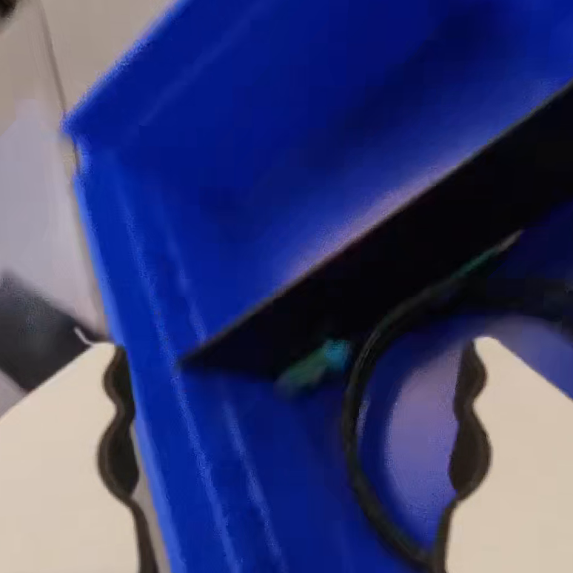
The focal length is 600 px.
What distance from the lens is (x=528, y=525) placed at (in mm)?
74

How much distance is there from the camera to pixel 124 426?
0.097m

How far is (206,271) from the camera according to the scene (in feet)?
1.067

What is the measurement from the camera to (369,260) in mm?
241

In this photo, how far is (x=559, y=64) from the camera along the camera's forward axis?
0.898 feet

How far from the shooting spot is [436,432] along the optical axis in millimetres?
259

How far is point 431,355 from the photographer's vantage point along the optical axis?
0.274m

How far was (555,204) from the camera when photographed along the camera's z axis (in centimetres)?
25.8
